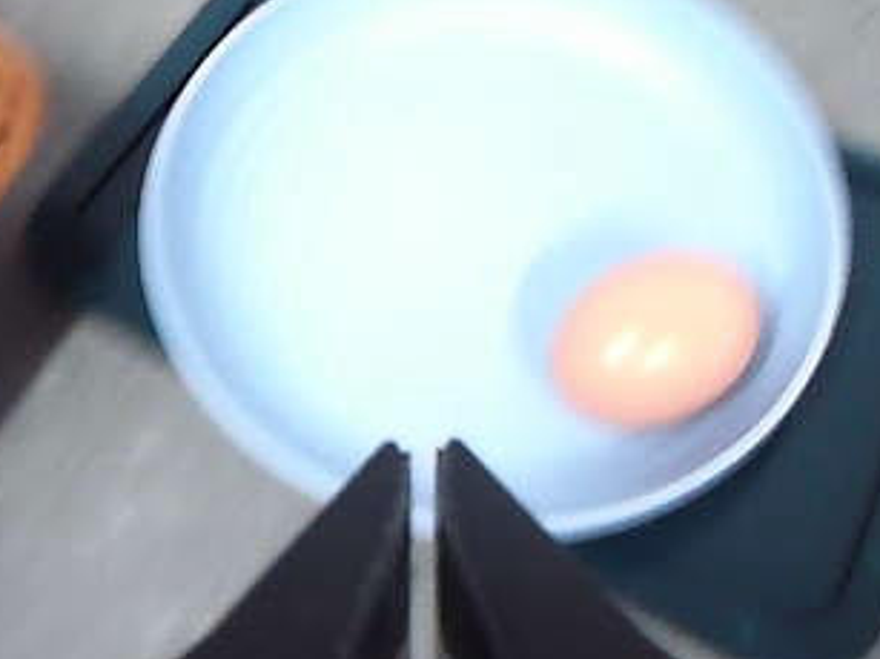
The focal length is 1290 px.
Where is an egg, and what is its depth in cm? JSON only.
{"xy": [663, 330], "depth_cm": 33.3}
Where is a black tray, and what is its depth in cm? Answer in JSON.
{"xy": [783, 560], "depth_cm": 33.9}
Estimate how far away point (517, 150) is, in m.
0.40
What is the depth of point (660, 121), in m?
0.41
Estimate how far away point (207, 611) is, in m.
0.34
